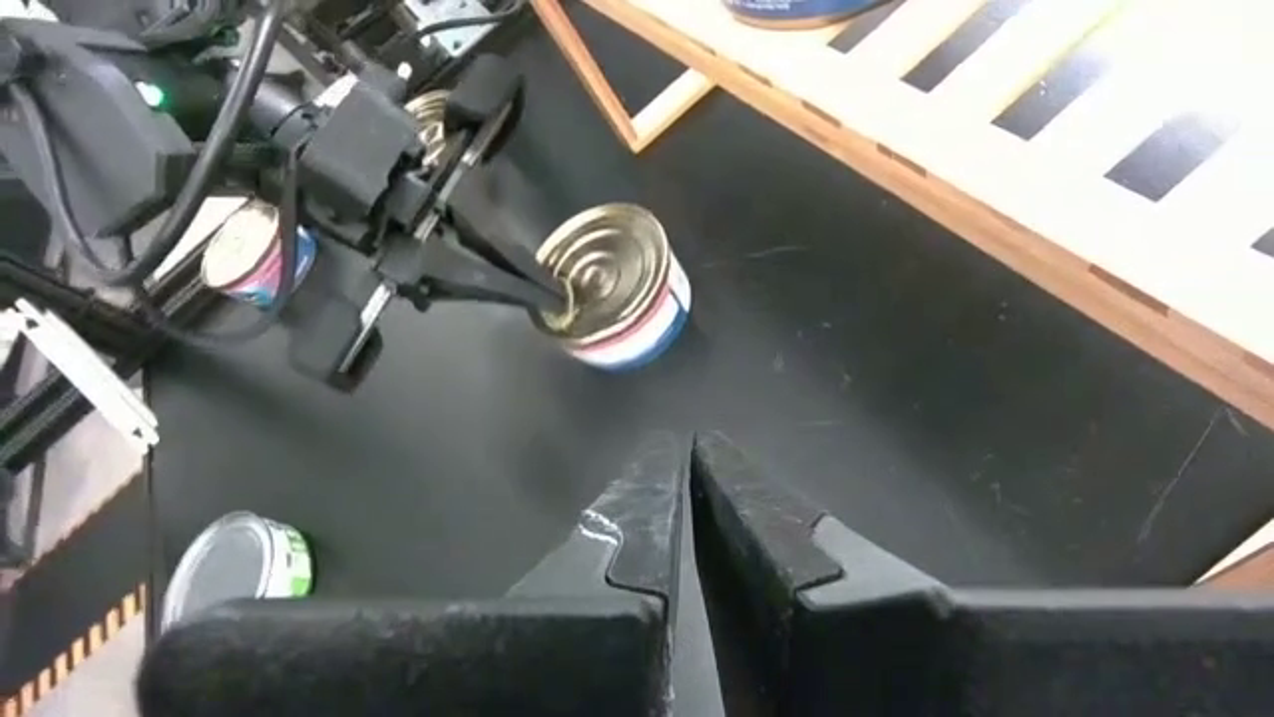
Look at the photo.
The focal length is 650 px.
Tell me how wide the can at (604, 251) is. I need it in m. 0.066 metres or so.
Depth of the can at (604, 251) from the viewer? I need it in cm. Roughly 35.2 centimetres.
